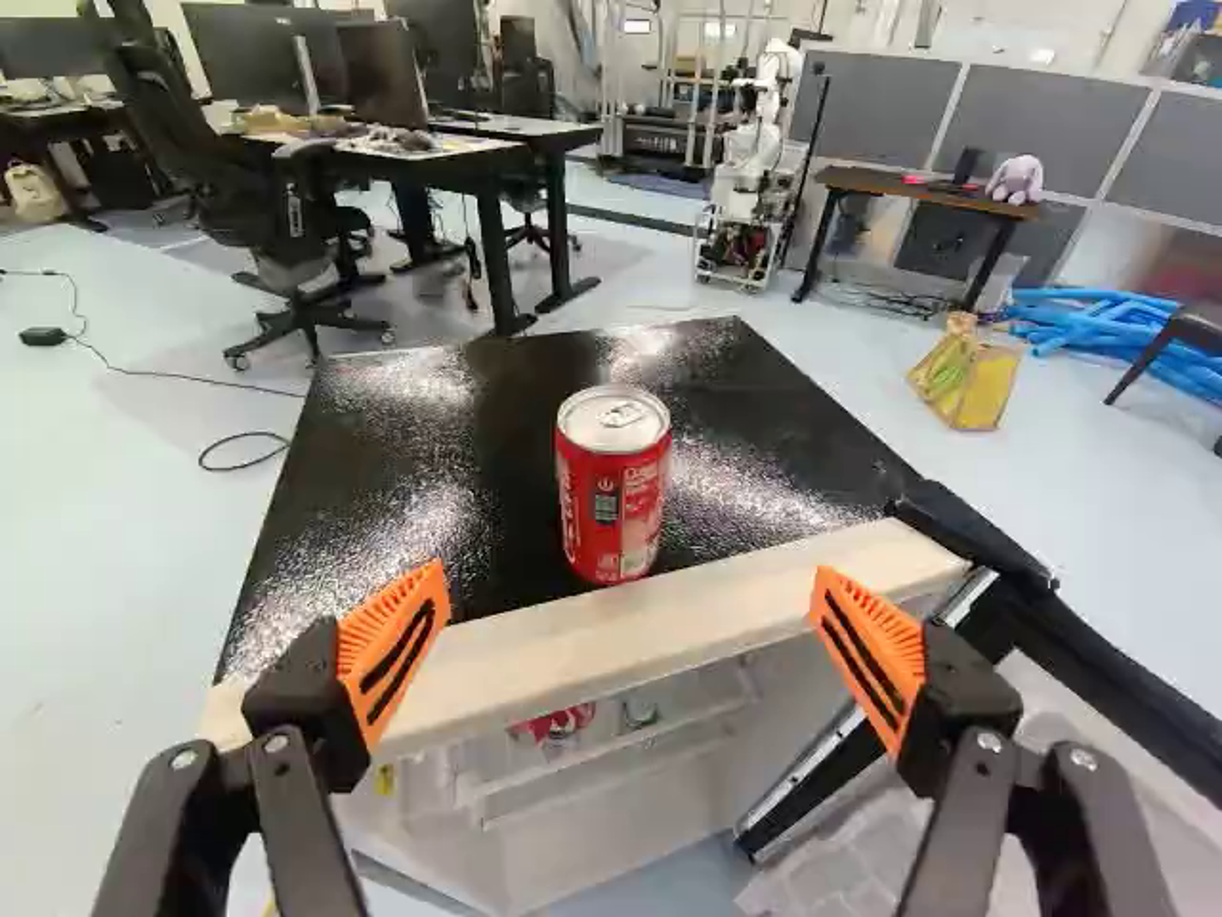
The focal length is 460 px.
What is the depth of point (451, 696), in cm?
22.5
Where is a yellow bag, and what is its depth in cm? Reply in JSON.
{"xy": [969, 377], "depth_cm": 174.6}
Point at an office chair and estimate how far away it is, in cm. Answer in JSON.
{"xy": [287, 230], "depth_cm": 148.3}
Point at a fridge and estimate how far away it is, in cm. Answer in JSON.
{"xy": [526, 665], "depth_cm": 23.6}
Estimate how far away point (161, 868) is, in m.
0.078
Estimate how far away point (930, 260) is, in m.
2.782
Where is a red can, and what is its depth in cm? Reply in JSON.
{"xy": [611, 488], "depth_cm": 21.4}
